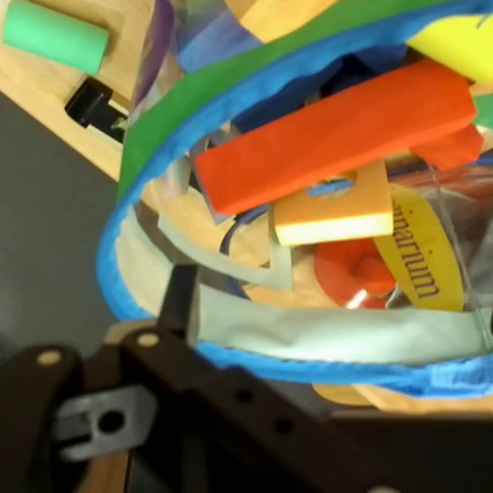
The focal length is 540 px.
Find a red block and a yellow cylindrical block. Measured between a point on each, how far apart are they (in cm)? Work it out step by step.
Red block: at (336, 138), depth ≈ 29.6 cm
Yellow cylindrical block: at (477, 43), depth ≈ 26.3 cm
Gap across the image ≈ 7.5 cm
Depth gap = 29.6 - 26.3 = 3.3 cm
Straight-line distance = sqrt(gap across the image^2 + depth gap^2) = sqrt(7.5^2 + 3.3^2) = 8.2 cm
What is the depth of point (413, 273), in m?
0.387
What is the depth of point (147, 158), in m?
0.186
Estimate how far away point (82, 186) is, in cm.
179.3
